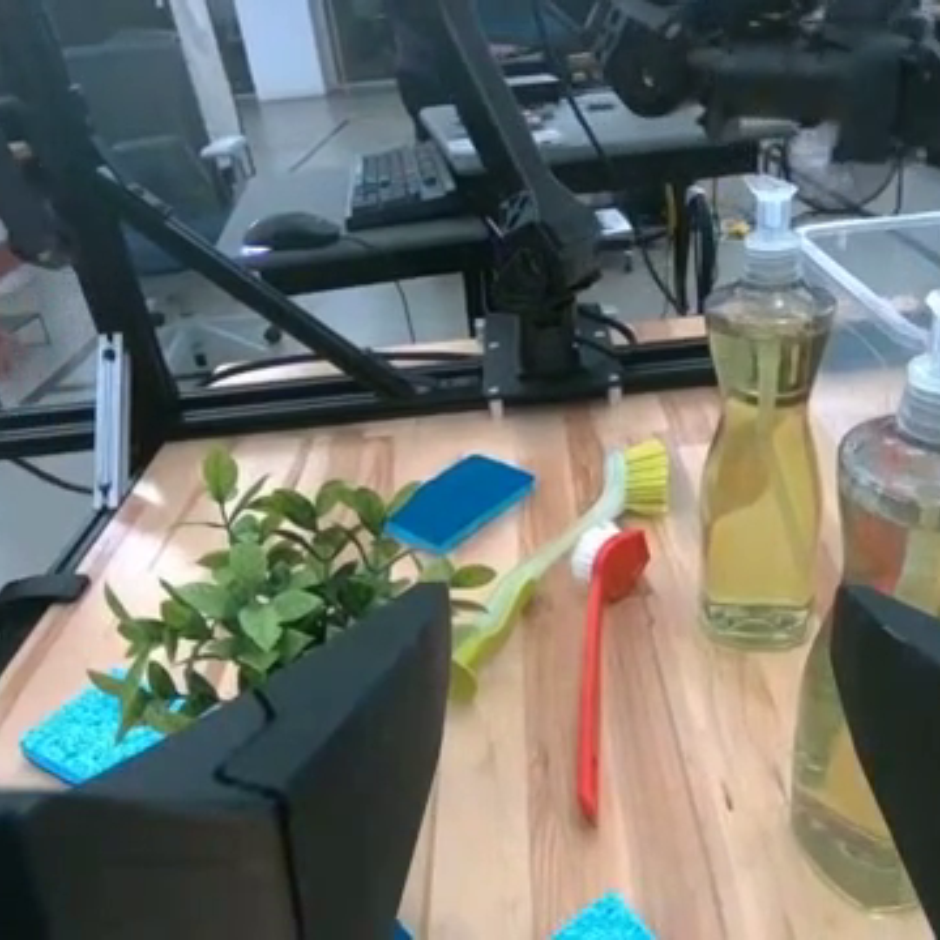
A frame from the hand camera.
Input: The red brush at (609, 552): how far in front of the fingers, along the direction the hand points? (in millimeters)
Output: 380 mm
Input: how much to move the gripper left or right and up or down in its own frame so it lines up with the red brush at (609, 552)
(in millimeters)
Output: right: 18 mm and down: 177 mm
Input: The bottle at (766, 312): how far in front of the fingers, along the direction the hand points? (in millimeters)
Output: 290 mm
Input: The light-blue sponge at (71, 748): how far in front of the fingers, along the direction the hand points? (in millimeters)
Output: 267 mm
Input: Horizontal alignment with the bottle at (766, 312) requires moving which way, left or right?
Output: right
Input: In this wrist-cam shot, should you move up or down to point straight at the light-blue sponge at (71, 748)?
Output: down
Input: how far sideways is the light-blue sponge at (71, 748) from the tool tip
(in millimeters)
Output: left: 270 mm
